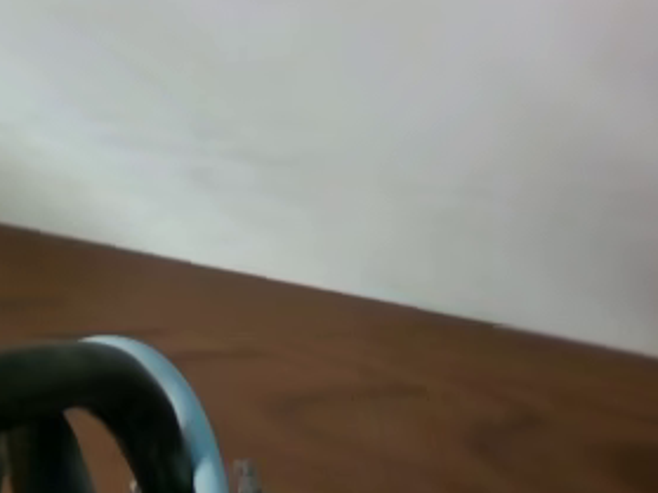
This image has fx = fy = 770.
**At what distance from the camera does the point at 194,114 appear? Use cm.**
Roughly 50 cm from the viewpoint.

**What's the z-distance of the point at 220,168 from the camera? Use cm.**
It's about 54 cm away.

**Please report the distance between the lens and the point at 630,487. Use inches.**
Maybe 20 in.

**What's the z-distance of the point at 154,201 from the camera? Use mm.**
Around 599 mm.

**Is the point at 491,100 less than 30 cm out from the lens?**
Nope.

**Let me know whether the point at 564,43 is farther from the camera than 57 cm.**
Nope.

